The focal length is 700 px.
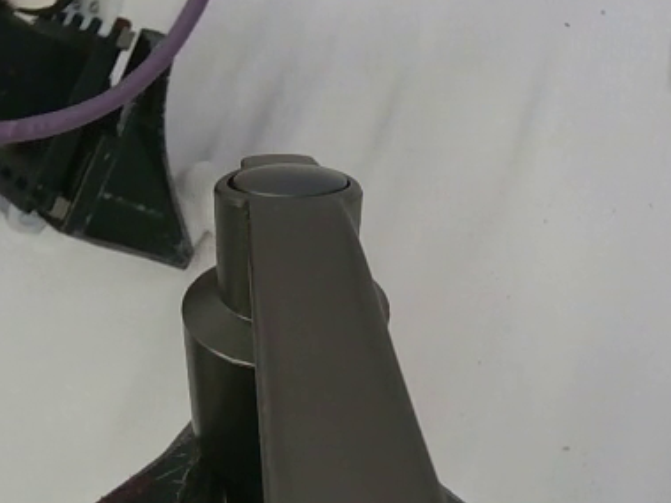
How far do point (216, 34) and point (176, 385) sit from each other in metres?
0.239

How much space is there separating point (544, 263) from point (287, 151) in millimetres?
161

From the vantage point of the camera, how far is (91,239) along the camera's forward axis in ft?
1.053

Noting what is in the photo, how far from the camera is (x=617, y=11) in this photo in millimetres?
398

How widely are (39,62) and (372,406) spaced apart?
285 mm

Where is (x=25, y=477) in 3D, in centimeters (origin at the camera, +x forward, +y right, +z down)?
(36.6, -17.2, 12.5)

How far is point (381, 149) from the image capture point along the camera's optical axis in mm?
398

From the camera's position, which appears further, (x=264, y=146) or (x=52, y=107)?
(x=264, y=146)

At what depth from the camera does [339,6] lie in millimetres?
453

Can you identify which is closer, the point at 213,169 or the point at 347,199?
the point at 347,199

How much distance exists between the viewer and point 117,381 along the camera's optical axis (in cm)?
37.8

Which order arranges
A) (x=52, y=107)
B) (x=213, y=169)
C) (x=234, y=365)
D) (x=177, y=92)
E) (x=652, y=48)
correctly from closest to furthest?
(x=234, y=365)
(x=52, y=107)
(x=652, y=48)
(x=213, y=169)
(x=177, y=92)

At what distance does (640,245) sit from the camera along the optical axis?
33.7 centimetres

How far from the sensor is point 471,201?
14.58 inches

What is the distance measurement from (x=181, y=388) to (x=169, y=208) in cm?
9.6

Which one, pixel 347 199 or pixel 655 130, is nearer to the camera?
pixel 347 199

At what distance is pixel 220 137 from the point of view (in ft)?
1.420

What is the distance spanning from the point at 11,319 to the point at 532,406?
1.008 feet

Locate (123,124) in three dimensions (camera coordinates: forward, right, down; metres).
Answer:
(0.314, -0.095, -0.056)

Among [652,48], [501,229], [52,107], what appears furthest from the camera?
[652,48]

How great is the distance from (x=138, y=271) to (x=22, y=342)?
0.277 ft

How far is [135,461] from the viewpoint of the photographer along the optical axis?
354 mm

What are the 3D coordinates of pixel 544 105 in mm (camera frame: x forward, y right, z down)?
(384, 111, -77)
